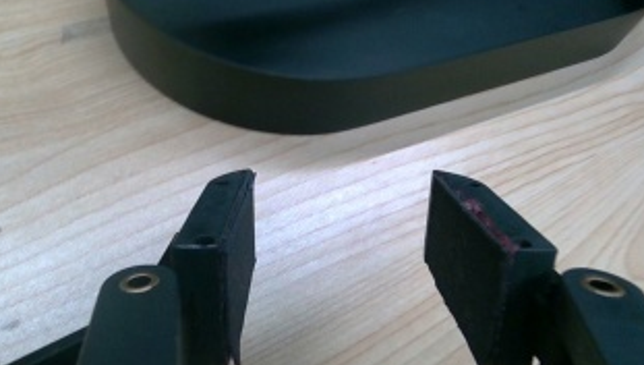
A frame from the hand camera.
Question: What's the distance from my viewpoint to the tray wall at 326,102?
Answer: Approx. 157 mm.

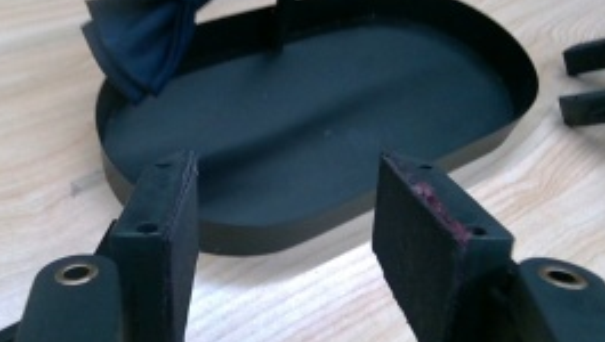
Question: What's the distance from my viewpoint to point 53,92?
Answer: Approx. 287 mm.

